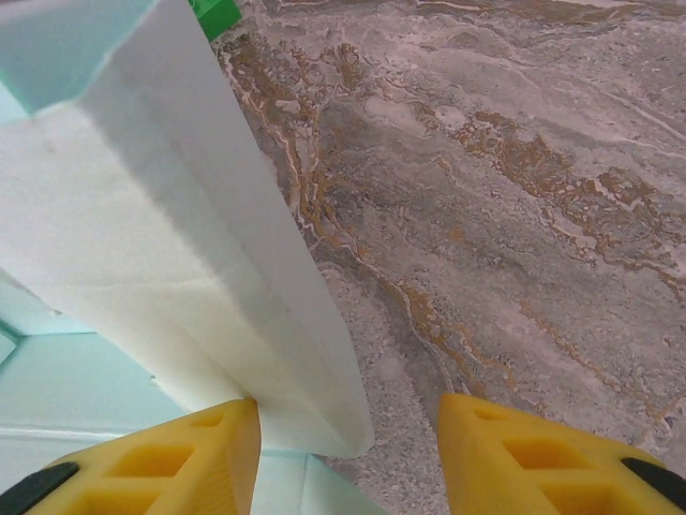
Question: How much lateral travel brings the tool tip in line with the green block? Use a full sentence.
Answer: The left-right offset of the green block with respect to the end effector is 8 centimetres left.

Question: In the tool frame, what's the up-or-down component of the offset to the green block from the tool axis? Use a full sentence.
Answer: For the arm to point straight at the green block, its up/down shift in the gripper's own frame is 10 centimetres up.

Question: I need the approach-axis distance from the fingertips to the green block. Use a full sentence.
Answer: The gripper's remaining advance to be level with the green block is 23 centimetres.

